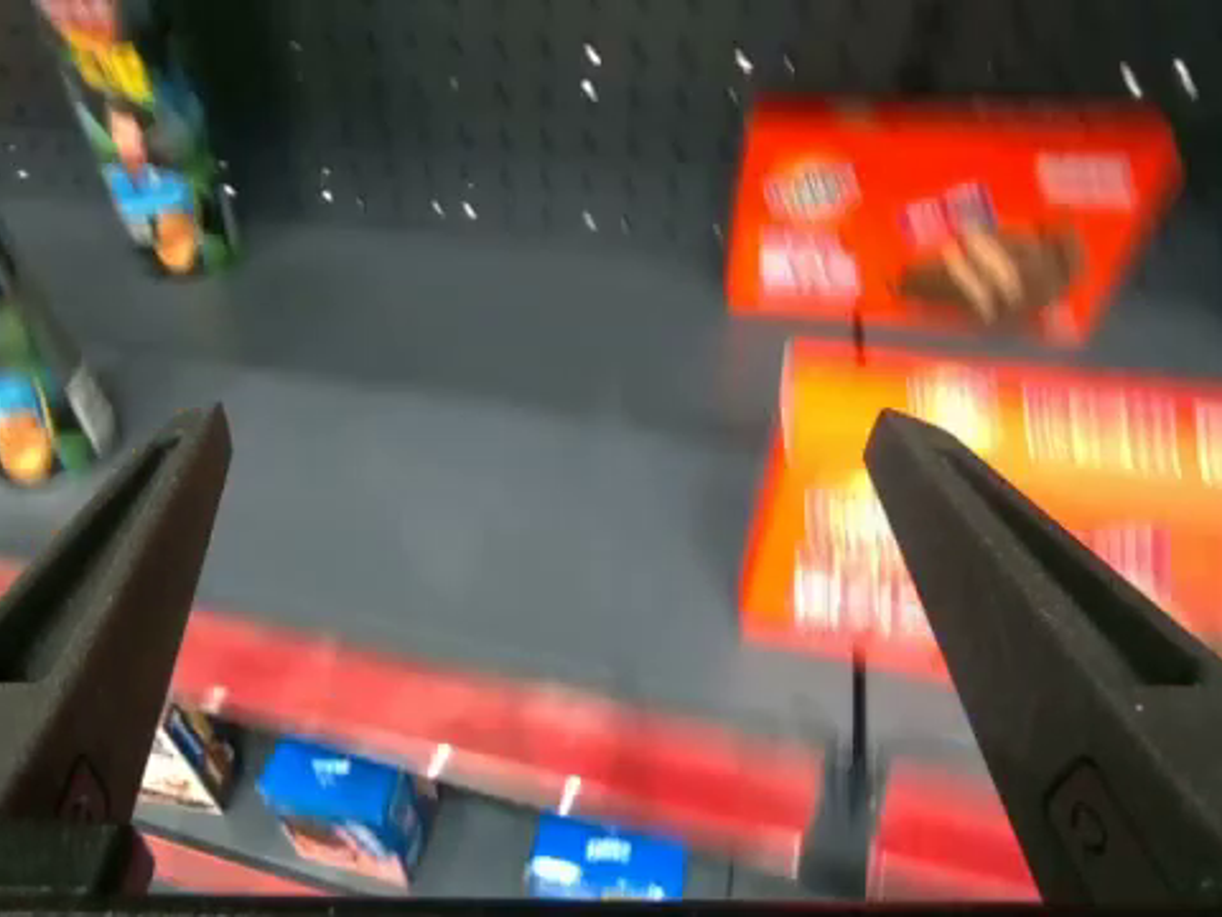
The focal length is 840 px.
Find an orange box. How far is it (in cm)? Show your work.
Location: (938, 215)
Opposite edges: (952, 326), (954, 107)
Apparent size = √((954 − 952)² + (326 − 107)²) = 219 px
Real size ≈ 10.9 cm
Depth = focal length × real size ÷ apparent size = 840 × 10.9 ÷ 219 = 41.8 cm
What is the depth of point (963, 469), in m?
0.107
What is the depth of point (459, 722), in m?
0.328
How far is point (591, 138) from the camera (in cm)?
47.1
